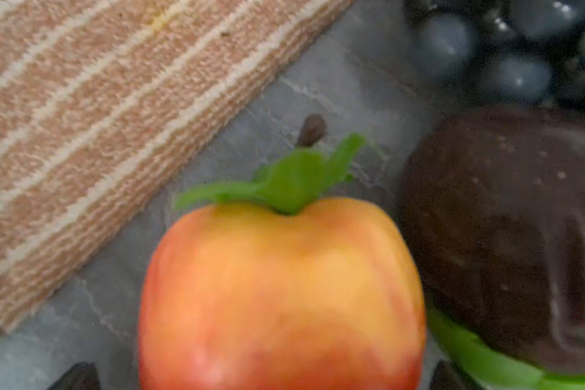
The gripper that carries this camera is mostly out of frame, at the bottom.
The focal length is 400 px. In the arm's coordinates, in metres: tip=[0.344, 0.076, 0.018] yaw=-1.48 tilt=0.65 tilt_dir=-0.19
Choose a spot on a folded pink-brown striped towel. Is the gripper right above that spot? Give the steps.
Folded pink-brown striped towel: pixel (69, 5)
Going straight down, the gripper lands at: (263, 383)
Offset right in the image ≈ -0.049 m
Offset up in the image ≈ 0.088 m
Image right, in the arm's axes = (cos(yaw), sin(yaw)) = (cos(-1.48), sin(-1.48)) = (0.091, -0.996)
Image up, in the arm's axes = (-sin(yaw), cos(yaw)) = (0.996, 0.091)
Move = offset right × image right + offset up × image up = -0.049 × (0.091, -0.996) + 0.088 × (0.996, 0.091) = (0.083, 0.057) m
New position = tip + move = (0.344, 0.076) + (0.083, 0.057) = (0.427, 0.133) m
Distance to move = √(0.083² + 0.057²) = 0.101 m
Lined up (within 0.02 m)? 0.101 ≥ 0.02, so no
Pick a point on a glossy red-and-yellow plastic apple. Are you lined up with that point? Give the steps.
Glossy red-and-yellow plastic apple: pixel (280, 284)
Going straight down, the gripper lands at: (263, 383)
Offset right in the image ≈ -0.004 m
Offset up in the image ≈ 0.025 m
Image right, in the arm's axes = (cos(yaw), sin(yaw)) = (cos(-1.48), sin(-1.48)) = (0.091, -0.996)
Image up, in the arm's axes = (-sin(yaw), cos(yaw)) = (0.996, 0.091)
Move = offset right × image right + offset up × image up = -0.004 × (0.091, -0.996) + 0.025 × (0.996, 0.091) = (0.025, 0.006) m
New position = tip + move = (0.344, 0.076) + (0.025, 0.006) = (0.369, 0.082) m
Distance to move = √(0.025² + 0.006²) = 0.026 m
Lined up (within 0.02 m)? 0.026 ≥ 0.02, so no
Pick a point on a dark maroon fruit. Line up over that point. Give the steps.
Dark maroon fruit: pixel (552, 234)
Going straight down, the gripper lands at: (263, 383)
Offset right in the image ≈ 0.046 m
Offset up in the image ≈ 0.033 m
Image right, in the arm's axes = (cos(yaw), sin(yaw)) = (cos(-1.48), sin(-1.48)) = (0.091, -0.996)
Image up, in the arm's axes = (-sin(yaw), cos(yaw)) = (0.996, 0.091)
Move = offset right × image right + offset up × image up = 0.046 × (0.091, -0.996) + 0.033 × (0.996, 0.091) = (0.037, -0.043) m
New position = tip + move = (0.344, 0.076) + (0.037, -0.043) = (0.381, 0.033) m
Distance to move = √(0.037² + (-0.043)²) = 0.057 m
Already lined up (within 0.02 m)? 0.057 ≥ 0.02, so no
